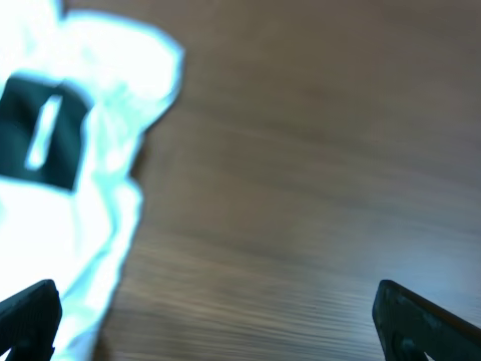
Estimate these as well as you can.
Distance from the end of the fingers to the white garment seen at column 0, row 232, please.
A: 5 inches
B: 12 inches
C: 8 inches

A

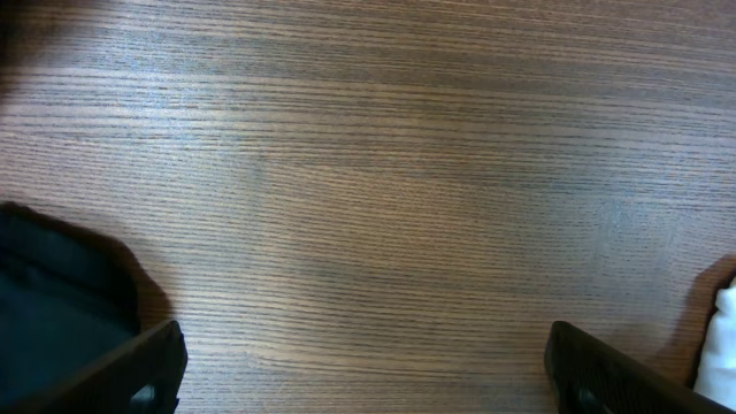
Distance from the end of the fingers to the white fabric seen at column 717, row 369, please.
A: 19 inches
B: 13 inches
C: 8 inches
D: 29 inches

C

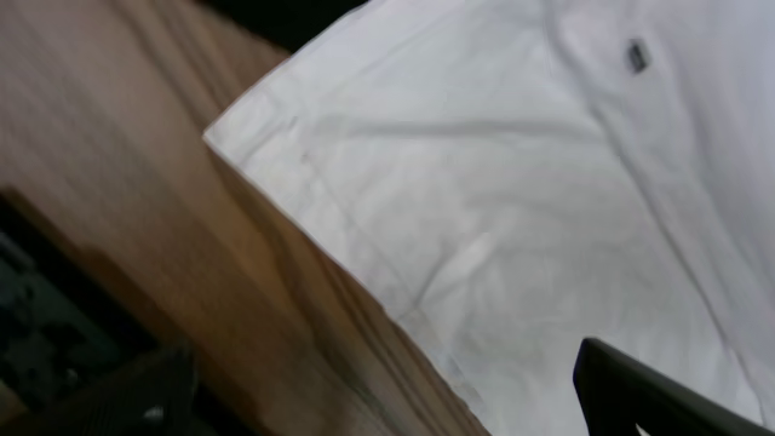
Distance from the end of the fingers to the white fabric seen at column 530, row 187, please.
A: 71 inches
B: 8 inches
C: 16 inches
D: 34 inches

B

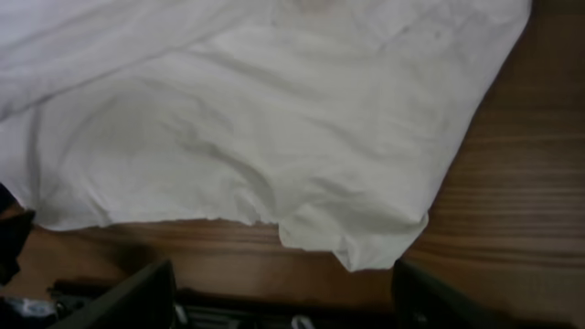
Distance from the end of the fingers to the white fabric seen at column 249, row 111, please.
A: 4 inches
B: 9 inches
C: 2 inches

B

